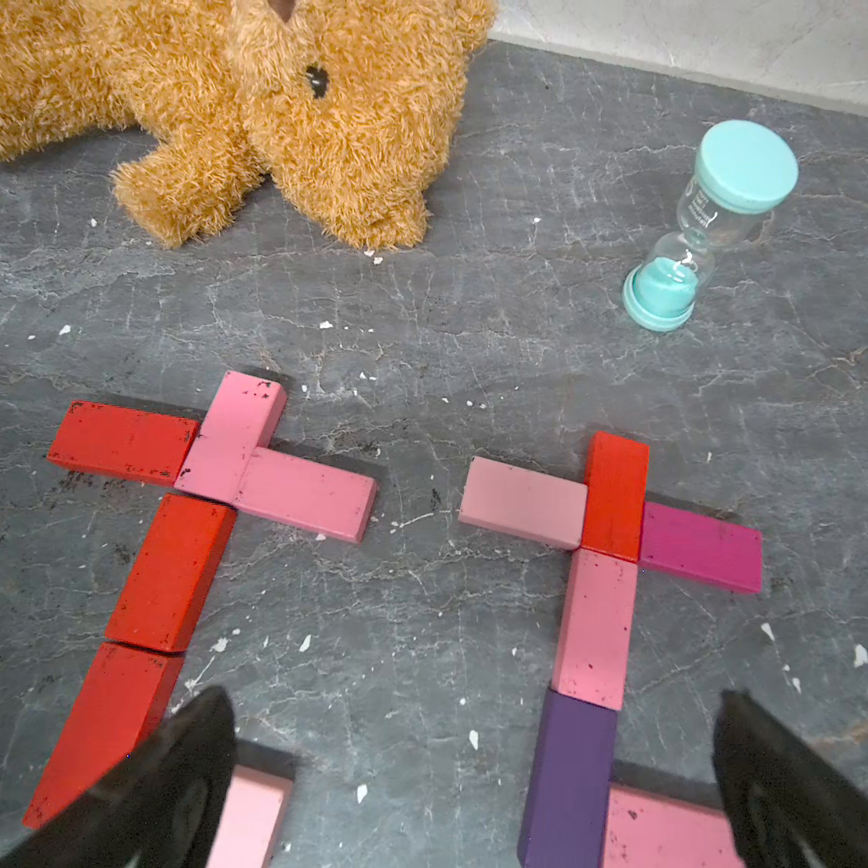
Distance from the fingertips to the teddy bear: 0.261m.
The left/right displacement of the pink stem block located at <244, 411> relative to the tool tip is 0.119m left.
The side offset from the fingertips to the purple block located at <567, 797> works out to 0.034m right.
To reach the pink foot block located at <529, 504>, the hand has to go right.
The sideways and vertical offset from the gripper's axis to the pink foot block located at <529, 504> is 0.021m right and 0.047m down.
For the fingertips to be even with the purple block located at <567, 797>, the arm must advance 0.053m.
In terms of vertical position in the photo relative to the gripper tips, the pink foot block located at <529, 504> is further up.
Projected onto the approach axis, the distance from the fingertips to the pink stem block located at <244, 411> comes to 0.157m.
